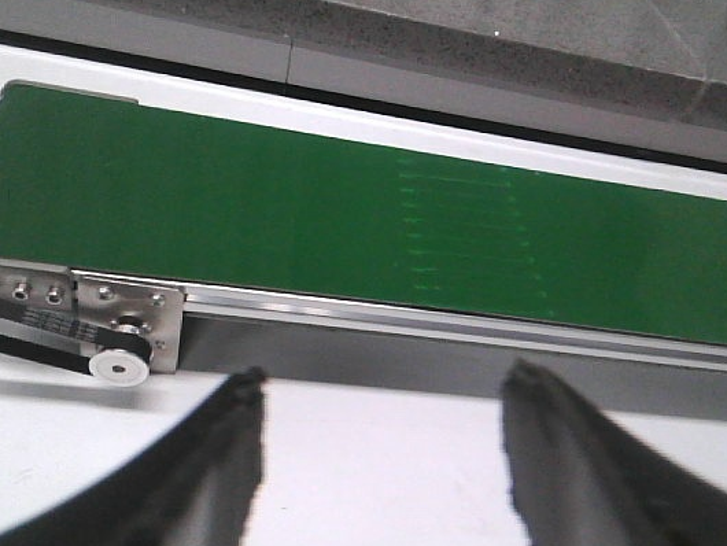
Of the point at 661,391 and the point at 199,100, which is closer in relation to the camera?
the point at 661,391

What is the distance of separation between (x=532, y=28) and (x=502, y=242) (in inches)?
11.18

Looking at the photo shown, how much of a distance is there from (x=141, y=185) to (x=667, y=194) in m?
0.364

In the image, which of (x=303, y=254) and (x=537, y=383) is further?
(x=303, y=254)

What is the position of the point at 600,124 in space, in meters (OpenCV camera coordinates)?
(0.228, -0.143, 0.640)

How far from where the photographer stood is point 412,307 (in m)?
0.358

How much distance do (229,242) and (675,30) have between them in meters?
0.554

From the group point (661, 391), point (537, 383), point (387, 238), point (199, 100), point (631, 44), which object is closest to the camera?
point (537, 383)

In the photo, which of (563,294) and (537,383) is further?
(563,294)

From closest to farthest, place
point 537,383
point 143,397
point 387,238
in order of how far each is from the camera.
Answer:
point 537,383 < point 143,397 < point 387,238

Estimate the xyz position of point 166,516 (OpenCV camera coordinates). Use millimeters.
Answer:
(-22, 27, 77)

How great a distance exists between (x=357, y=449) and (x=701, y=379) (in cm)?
25.4

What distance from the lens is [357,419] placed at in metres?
0.384

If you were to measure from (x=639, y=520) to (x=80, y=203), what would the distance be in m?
0.345

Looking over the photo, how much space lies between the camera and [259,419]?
0.113 meters

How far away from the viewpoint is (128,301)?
33.9 cm

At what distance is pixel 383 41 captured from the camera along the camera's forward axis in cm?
57.6

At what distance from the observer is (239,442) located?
10.1cm

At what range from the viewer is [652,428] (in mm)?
421

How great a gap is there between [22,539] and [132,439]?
297mm

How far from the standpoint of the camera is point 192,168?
40.2 cm

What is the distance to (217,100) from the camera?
0.584 m

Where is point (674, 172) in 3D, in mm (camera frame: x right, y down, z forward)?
(309, -100, 662)
